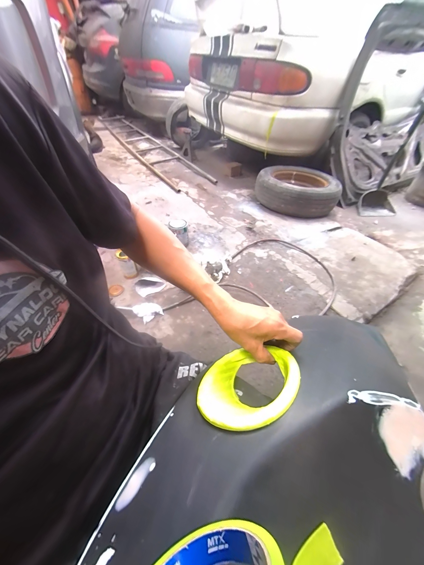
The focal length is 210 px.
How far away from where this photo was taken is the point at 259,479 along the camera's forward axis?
0.200 meters

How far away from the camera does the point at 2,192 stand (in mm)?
149

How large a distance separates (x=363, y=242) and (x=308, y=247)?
339 mm

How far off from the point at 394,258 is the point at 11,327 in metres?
1.493

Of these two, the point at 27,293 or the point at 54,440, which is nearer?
the point at 27,293

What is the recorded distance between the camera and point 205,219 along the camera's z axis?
140.4cm

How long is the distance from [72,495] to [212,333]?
62.0 centimetres

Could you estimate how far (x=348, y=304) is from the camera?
35.30 inches

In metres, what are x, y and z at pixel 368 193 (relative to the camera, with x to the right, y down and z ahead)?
(1.152, -0.653, 1.547)

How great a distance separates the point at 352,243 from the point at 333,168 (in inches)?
28.65

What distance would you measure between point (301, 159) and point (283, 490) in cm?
191.6

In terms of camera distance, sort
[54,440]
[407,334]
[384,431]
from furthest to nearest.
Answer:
[407,334] → [384,431] → [54,440]

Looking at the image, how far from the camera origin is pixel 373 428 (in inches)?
10.06

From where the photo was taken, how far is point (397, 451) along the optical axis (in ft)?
0.844

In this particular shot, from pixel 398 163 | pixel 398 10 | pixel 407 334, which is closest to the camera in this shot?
pixel 407 334

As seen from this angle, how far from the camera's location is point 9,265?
156 millimetres

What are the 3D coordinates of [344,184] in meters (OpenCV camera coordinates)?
(0.987, -0.730, 1.565)

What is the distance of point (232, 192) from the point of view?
1717 mm

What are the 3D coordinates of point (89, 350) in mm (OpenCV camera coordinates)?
(-131, 72, 225)

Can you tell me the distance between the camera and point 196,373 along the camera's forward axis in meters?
0.365

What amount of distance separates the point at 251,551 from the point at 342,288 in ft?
3.319

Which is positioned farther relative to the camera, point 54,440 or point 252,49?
point 252,49
